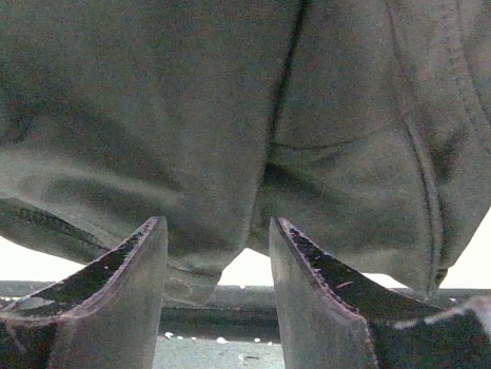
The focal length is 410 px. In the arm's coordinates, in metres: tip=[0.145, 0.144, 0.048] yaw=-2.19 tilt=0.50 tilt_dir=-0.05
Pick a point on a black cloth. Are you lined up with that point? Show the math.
Black cloth: at (87, 79)
Spot straight below the gripper: (221, 196)
Gap right in the image ≈ -0.054 m
Gap up in the image ≈ 0.043 m
Image right, in the arm's axes = (cos(yaw), sin(yaw)) = (cos(-2.19), sin(-2.19)) = (-0.580, -0.814)
Image up, in the arm's axes = (-sin(yaw), cos(yaw)) = (0.814, -0.580)
Move = gap right × image right + gap up × image up = -0.054 × (-0.580, -0.814) + 0.043 × (0.814, -0.580) = (0.066, 0.019) m
New position = tip + move = (0.145, 0.144) + (0.066, 0.019) = (0.211, 0.163) m
Length of the move = √(0.066² + 0.019²) = 0.069 m
Lined up (within 0.02 m)? 0.069 ≥ 0.02, so no
